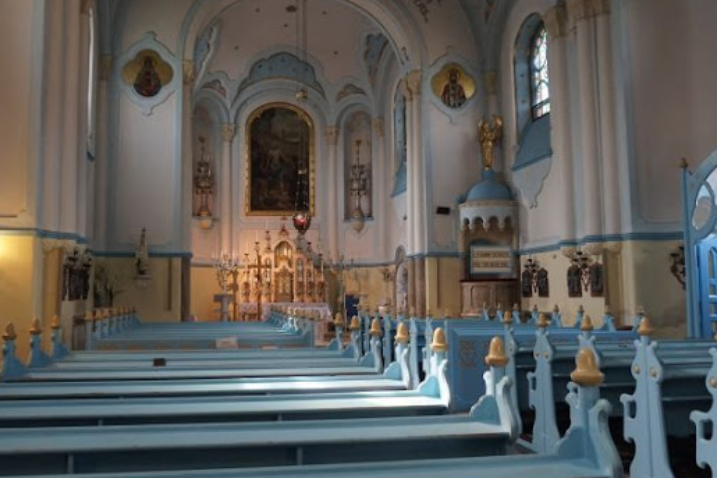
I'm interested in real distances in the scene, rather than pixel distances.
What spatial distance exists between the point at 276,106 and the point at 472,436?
2087cm

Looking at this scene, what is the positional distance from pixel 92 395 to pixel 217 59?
1837 cm

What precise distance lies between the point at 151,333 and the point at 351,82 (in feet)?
46.0

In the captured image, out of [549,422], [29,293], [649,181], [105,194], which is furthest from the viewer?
[105,194]

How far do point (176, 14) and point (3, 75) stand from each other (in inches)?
268

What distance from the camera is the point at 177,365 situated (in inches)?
242

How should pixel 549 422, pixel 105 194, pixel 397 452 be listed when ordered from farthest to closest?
pixel 105 194 → pixel 549 422 → pixel 397 452

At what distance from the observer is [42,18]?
32.5 ft

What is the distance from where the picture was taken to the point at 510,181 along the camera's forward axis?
1622cm

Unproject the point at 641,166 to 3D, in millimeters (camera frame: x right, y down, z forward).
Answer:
(4511, -1166, 11534)

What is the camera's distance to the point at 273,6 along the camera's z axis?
64.6 feet

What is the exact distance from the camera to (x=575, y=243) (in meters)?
12.6

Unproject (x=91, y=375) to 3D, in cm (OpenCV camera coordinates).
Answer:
(-205, 105, 525)

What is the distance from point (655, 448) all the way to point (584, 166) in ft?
27.6

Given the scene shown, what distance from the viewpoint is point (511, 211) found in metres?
15.7

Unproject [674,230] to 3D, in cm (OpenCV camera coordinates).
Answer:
(494, -14, 1135)

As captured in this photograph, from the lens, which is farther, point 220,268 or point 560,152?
point 220,268

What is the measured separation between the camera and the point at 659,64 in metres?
11.5

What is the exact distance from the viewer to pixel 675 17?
444 inches

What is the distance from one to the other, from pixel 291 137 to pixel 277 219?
285 cm

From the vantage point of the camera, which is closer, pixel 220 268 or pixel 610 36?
pixel 610 36

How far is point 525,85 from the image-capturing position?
16.0 meters

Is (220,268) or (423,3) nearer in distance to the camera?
(423,3)
